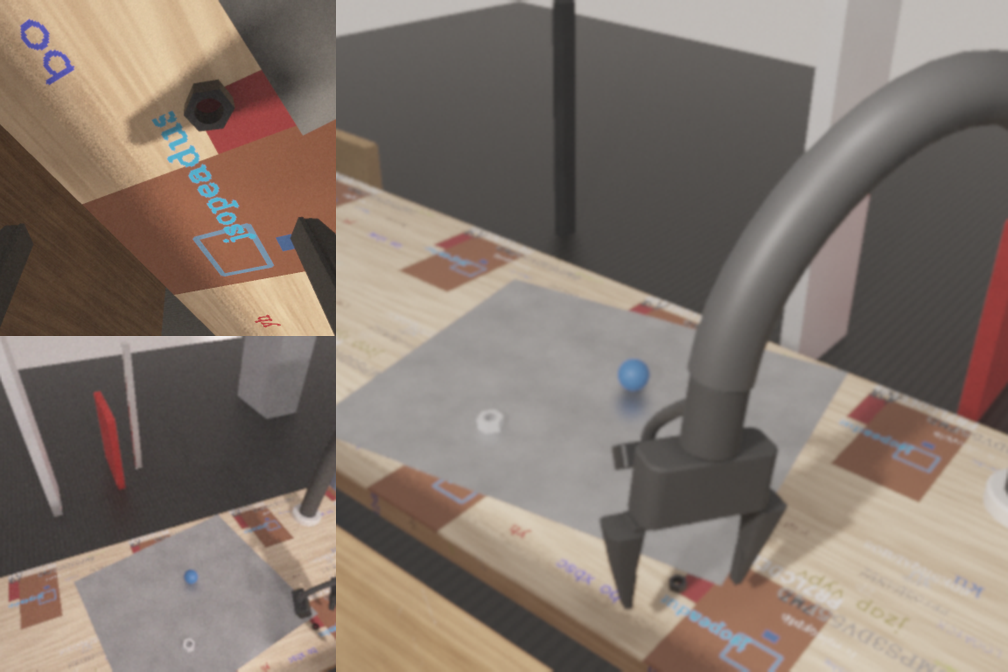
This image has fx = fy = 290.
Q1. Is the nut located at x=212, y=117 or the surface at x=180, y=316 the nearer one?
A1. the nut located at x=212, y=117

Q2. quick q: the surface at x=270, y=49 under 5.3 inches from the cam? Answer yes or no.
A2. yes

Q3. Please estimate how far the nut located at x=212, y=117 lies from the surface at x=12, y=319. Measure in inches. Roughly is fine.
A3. 12 inches

